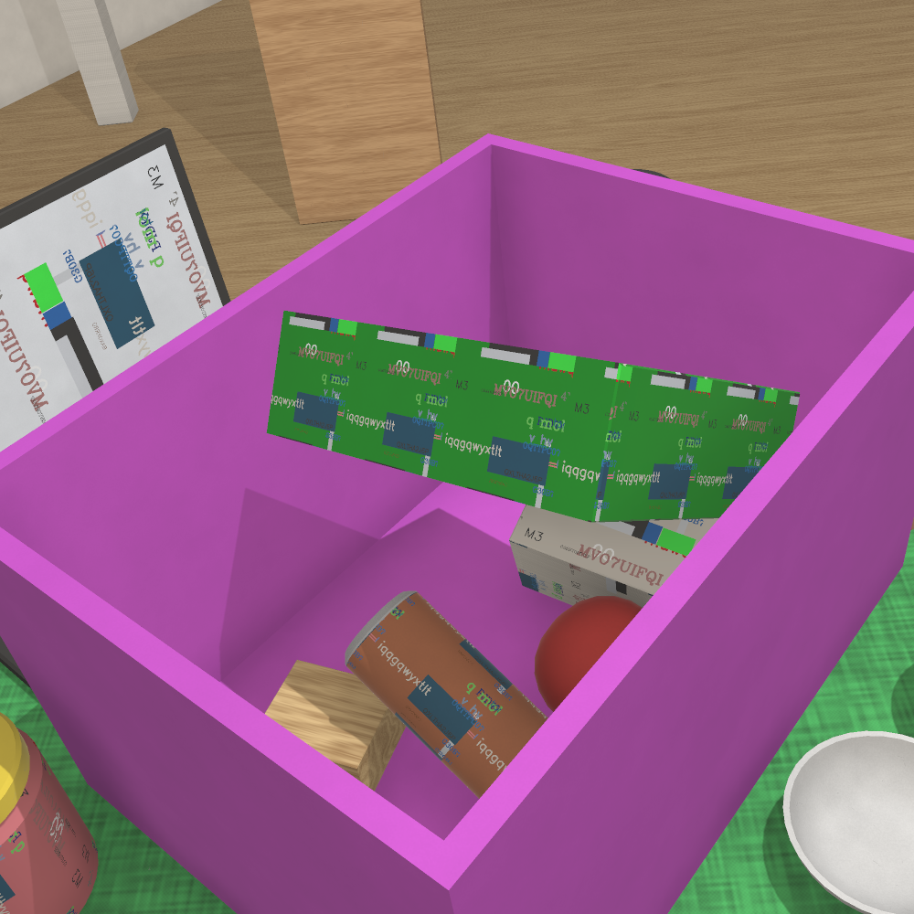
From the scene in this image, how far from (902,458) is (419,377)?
0.267 meters

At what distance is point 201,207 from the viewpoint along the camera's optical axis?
3.055m

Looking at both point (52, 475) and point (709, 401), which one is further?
point (52, 475)

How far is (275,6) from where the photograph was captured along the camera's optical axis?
254.4 cm

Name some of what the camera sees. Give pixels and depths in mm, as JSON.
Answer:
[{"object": "box", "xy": [526, 419], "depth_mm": 443}]

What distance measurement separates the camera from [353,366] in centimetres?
51.1

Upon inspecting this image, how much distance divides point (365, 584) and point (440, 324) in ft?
0.573

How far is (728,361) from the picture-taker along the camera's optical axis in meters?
0.661

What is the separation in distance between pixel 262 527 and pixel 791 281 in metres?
0.328

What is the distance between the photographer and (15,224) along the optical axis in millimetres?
739

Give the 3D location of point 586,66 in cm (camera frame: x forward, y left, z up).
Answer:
(349.8, -40.9, 123.7)

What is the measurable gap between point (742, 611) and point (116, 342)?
54.6 centimetres

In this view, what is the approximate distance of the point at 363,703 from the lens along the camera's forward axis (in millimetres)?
599

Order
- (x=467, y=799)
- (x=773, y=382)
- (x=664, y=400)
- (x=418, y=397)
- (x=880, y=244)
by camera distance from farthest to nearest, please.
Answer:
(x=773, y=382) > (x=467, y=799) > (x=880, y=244) > (x=418, y=397) > (x=664, y=400)

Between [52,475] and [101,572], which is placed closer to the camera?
[52,475]

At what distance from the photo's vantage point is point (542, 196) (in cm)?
68.1

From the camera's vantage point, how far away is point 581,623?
57.5 cm

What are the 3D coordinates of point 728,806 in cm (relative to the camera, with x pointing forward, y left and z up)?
(55.1, -13.6, -17.4)
